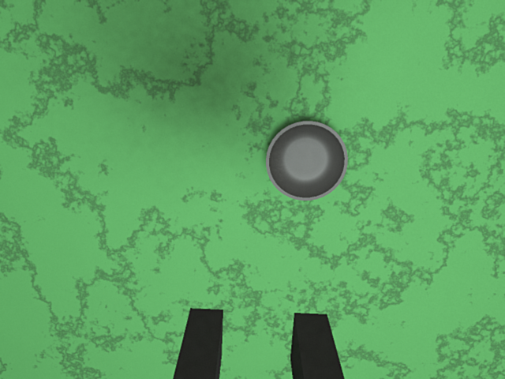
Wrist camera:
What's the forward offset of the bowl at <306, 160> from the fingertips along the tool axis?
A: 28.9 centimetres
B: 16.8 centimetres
A
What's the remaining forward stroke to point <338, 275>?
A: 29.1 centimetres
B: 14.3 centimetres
A
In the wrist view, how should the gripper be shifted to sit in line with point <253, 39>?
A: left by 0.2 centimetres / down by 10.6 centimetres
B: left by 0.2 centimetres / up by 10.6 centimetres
B
